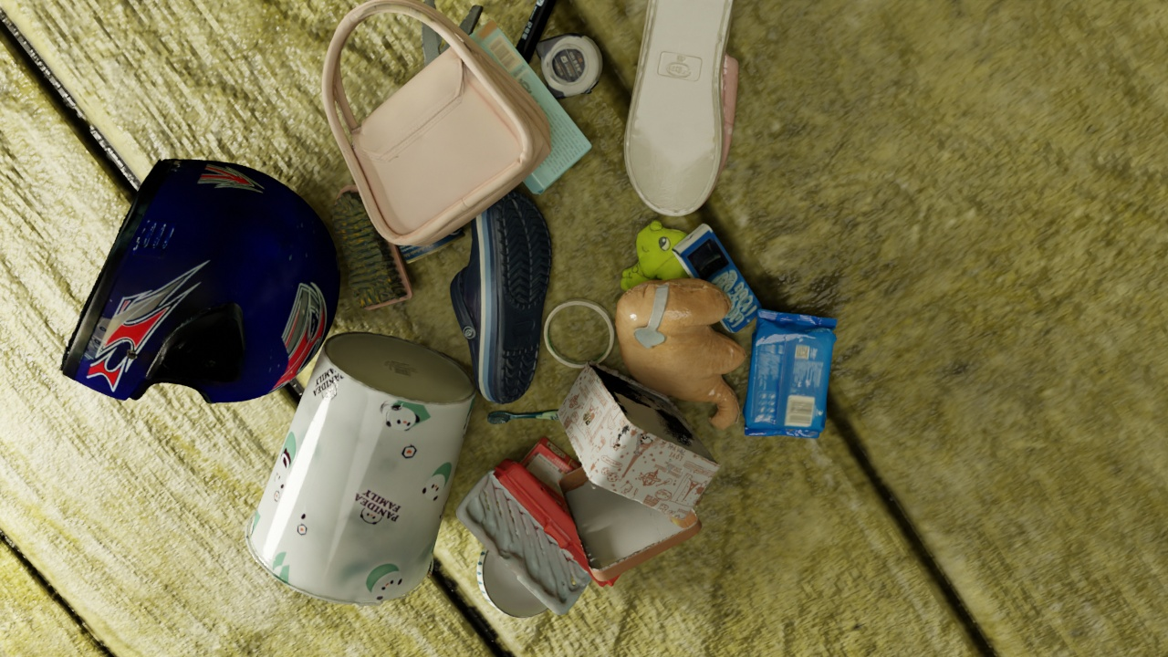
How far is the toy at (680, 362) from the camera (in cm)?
96.0
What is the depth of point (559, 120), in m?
0.87
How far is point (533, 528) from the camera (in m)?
0.98
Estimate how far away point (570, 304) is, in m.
1.00
